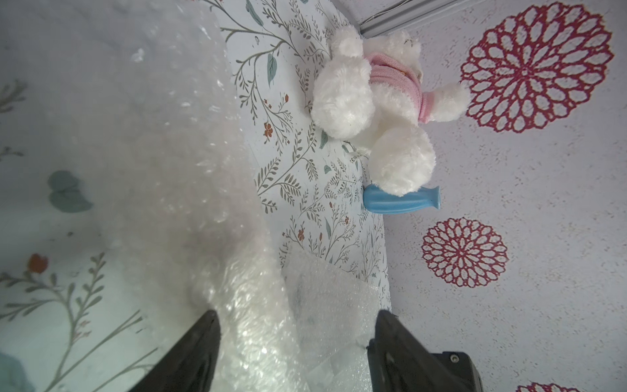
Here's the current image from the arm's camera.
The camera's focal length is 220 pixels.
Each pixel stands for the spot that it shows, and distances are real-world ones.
[request] From the point at x=545, y=187, how far is the point at x=552, y=254?
[reply] roughly 13.7 cm
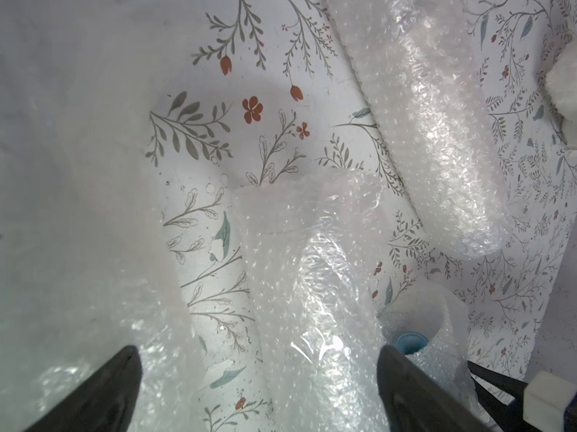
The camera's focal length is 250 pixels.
[request] From the point at x=100, y=77, how far is the point at x=160, y=358?
[reply] roughly 17.0 cm
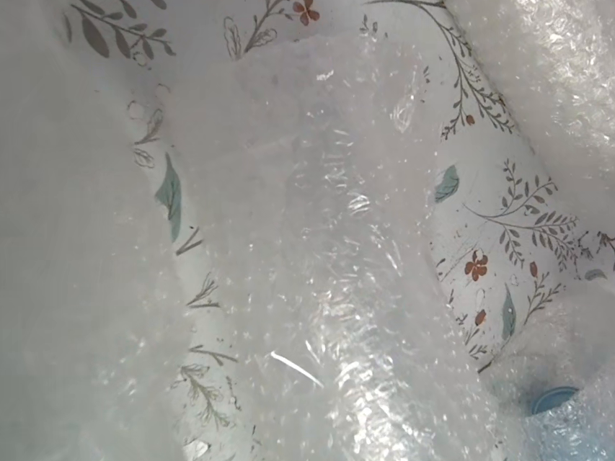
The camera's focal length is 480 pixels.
[request] From the point at x=553, y=135, how far is the point at x=319, y=298?
[reply] roughly 16.6 cm
